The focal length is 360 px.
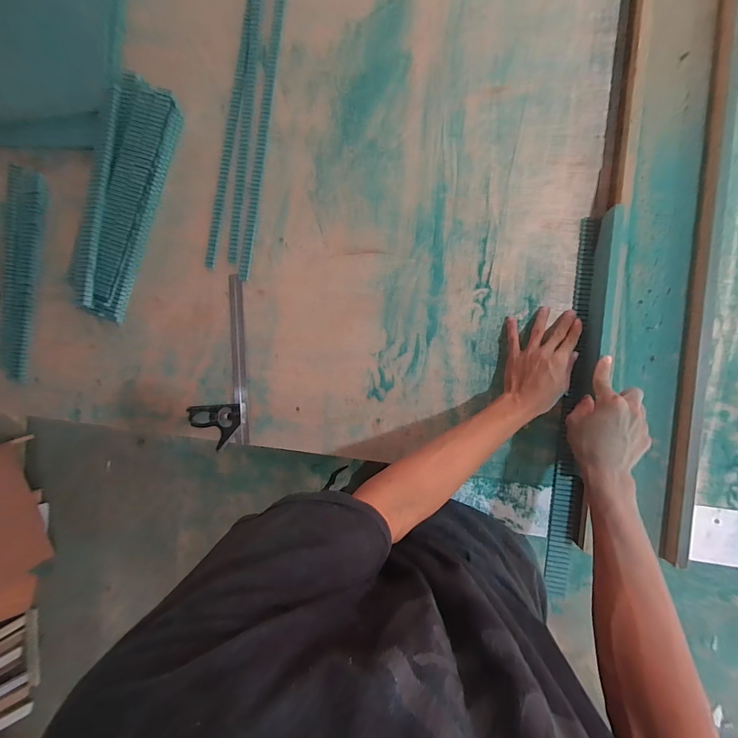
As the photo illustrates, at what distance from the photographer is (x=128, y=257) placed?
0.631 metres

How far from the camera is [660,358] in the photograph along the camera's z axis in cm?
54.0

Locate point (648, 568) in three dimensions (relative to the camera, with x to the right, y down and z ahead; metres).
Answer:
(0.286, 0.205, 0.371)

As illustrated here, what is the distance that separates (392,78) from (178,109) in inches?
14.60

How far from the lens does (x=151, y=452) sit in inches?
55.27

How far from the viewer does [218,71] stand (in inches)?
24.66

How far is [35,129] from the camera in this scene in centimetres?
66.1

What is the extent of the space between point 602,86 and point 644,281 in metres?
0.315

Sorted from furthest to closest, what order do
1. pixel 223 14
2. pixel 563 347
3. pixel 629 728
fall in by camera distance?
pixel 223 14 > pixel 563 347 > pixel 629 728

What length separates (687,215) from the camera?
0.541m

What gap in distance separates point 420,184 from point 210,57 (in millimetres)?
425

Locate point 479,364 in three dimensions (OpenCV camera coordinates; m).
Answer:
(0.181, -0.007, 0.593)

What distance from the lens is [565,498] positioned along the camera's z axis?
56.7 cm

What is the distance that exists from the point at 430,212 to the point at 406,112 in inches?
6.87

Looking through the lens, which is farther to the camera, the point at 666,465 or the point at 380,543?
the point at 666,465

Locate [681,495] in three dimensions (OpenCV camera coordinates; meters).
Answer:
(0.448, 0.182, 0.518)

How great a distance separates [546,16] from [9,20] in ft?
3.023

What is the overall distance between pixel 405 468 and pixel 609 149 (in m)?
0.586

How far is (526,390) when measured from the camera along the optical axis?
52.0 cm

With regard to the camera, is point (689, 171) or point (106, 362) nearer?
point (689, 171)

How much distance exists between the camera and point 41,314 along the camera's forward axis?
65.9 cm

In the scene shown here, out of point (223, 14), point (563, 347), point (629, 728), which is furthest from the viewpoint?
point (223, 14)
